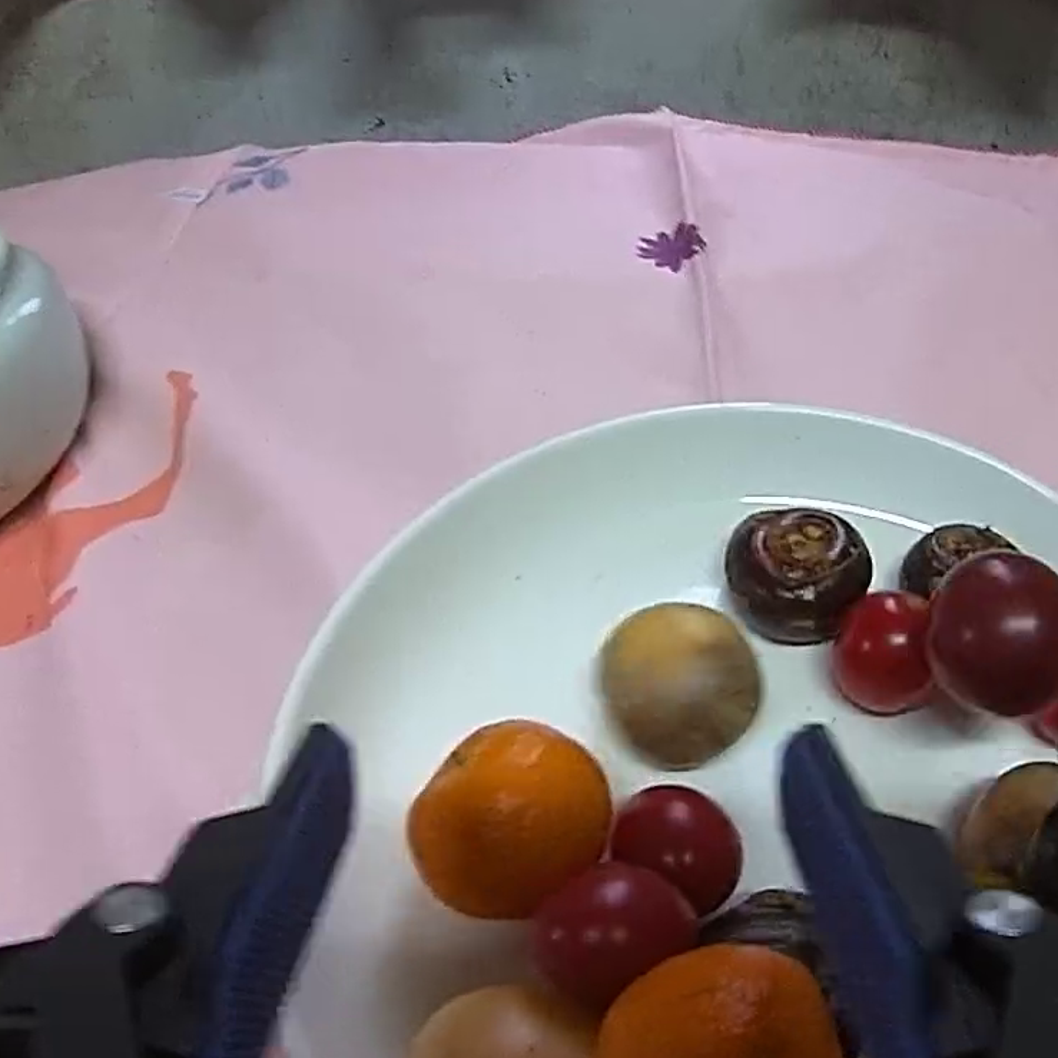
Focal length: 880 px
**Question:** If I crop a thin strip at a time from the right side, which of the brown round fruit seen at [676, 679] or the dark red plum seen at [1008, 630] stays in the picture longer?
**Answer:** the brown round fruit

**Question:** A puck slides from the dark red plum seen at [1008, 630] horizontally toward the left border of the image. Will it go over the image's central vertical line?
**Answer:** yes

